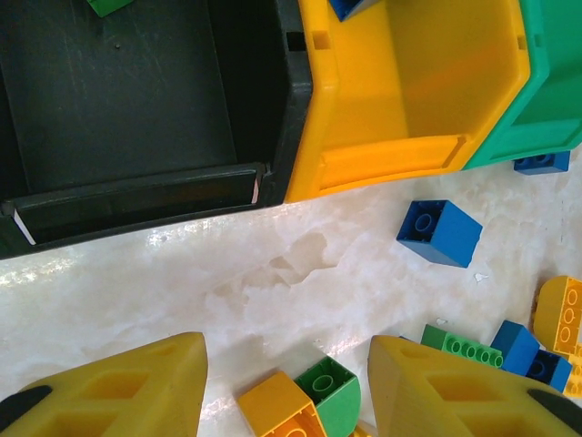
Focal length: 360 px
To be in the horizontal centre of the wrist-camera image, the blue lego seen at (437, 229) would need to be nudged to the left.
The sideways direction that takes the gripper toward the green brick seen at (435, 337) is right.
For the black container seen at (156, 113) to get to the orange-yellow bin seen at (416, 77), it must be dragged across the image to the right.
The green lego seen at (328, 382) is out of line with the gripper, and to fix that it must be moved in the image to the left.
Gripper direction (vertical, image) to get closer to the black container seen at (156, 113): up.
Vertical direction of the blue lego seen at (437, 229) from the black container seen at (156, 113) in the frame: down
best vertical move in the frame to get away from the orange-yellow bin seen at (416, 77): down
